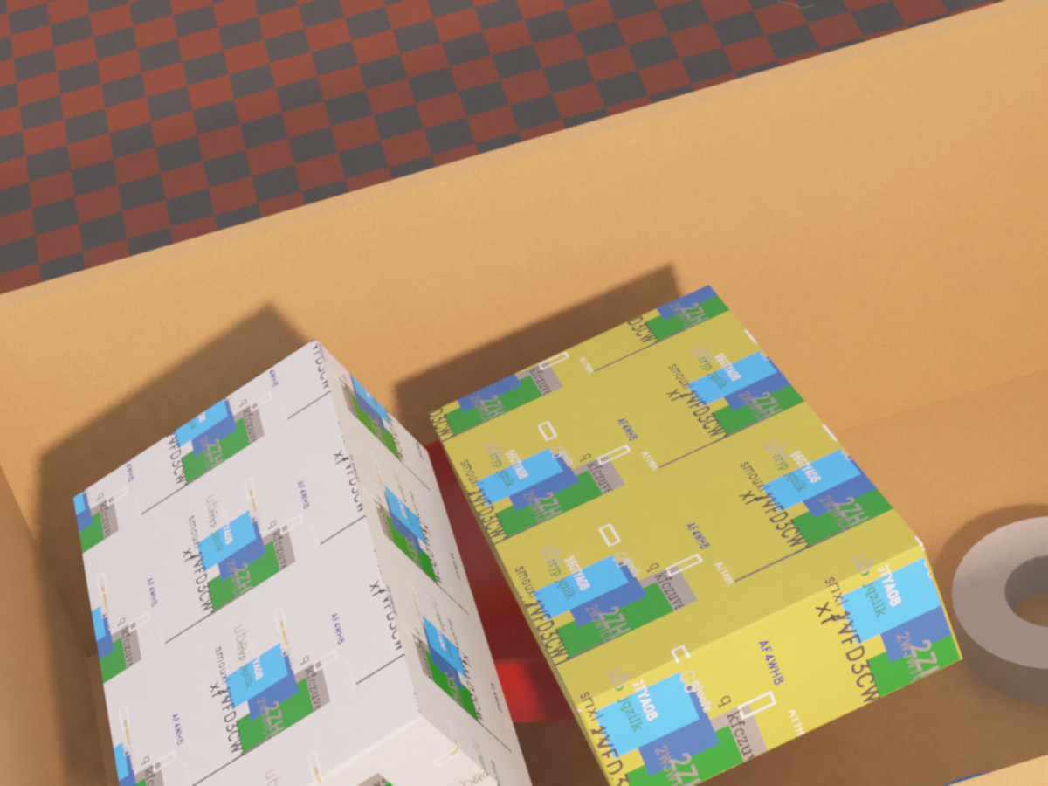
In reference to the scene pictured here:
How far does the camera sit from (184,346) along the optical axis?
87.2 centimetres

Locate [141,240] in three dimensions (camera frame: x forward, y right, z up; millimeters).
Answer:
(1128, -164, 66)

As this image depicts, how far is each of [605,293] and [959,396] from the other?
158 mm

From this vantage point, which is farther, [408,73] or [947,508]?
[408,73]

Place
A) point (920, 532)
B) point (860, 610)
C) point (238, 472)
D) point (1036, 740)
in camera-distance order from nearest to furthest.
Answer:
point (860, 610)
point (238, 472)
point (1036, 740)
point (920, 532)

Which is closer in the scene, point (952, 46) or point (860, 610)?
point (860, 610)

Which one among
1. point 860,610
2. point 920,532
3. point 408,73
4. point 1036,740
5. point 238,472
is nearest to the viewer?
point 860,610

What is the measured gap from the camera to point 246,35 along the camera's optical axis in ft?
4.013

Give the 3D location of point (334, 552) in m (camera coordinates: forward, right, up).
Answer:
(0.718, -0.052, -0.044)

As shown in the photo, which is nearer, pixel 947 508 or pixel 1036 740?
pixel 1036 740

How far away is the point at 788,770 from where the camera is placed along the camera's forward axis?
86.7 centimetres

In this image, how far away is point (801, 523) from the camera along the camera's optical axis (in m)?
0.706

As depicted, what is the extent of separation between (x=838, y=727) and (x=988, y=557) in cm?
7.8

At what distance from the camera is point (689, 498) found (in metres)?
0.736

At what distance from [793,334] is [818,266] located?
30 millimetres

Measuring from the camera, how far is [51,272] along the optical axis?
112.4 cm

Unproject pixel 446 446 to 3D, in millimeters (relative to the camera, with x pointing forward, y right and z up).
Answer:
(811, -24, -17)

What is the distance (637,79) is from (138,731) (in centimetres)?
51.2

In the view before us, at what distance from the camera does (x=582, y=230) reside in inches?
34.63

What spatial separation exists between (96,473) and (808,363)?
257 millimetres

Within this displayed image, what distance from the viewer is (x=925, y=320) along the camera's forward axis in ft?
3.104

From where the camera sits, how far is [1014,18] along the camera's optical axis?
2.835ft

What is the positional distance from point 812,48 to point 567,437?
40.6 cm
